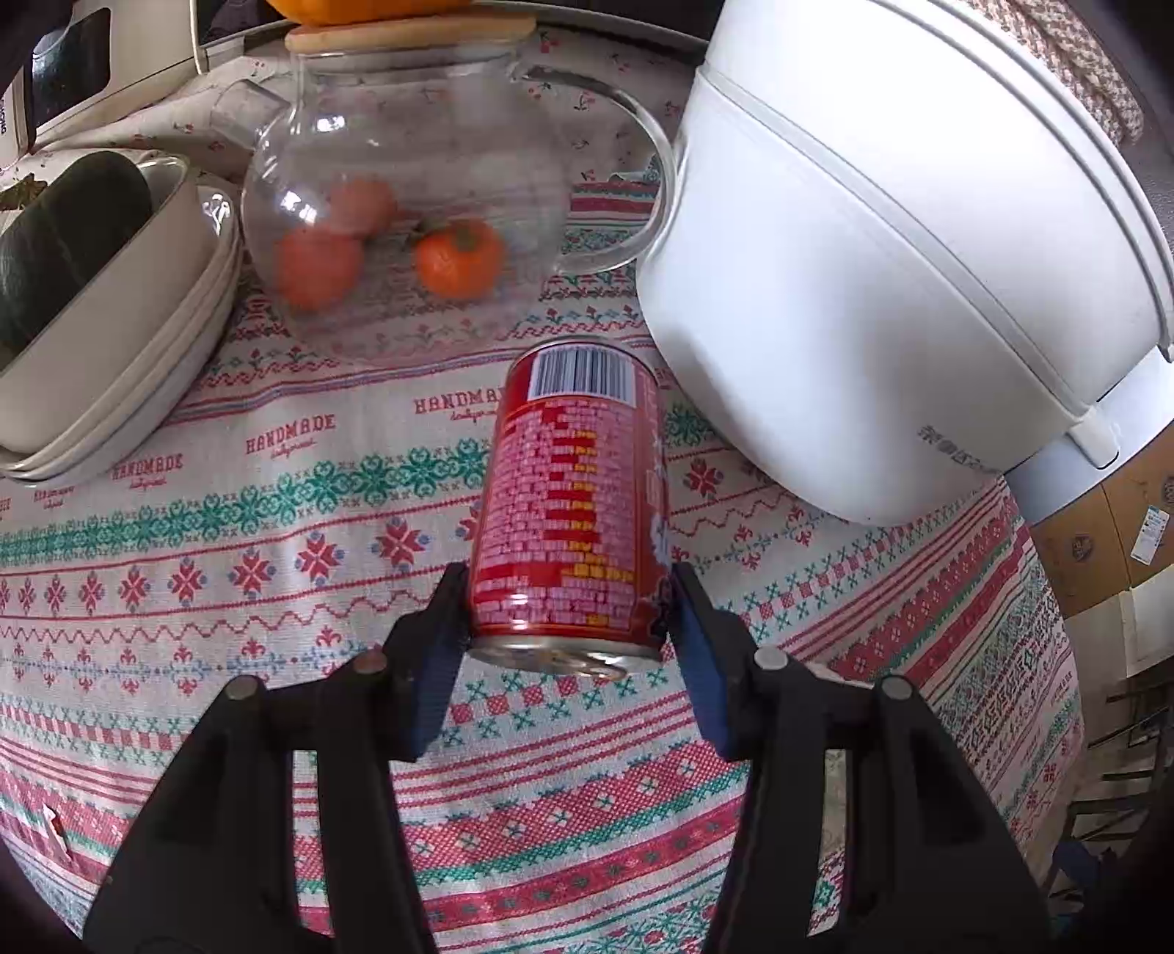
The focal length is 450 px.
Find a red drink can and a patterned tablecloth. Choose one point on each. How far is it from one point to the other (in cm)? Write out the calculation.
Red drink can: at (569, 500), depth ≈ 9.7 cm
Patterned tablecloth: at (221, 588), depth ≈ 11.3 cm
Offset across the image ≈ 12.1 cm
Depth offset = 11.3 − 9.7 = 1.6 cm
Straight-line distance = √(offset across the image² + depth offset²) = √(12.1² + 1.6²) = 12.2 cm
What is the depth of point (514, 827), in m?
0.101
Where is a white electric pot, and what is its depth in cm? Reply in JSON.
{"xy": [881, 243], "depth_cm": 8.0}
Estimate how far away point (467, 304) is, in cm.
18.0
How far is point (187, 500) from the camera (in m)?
0.122
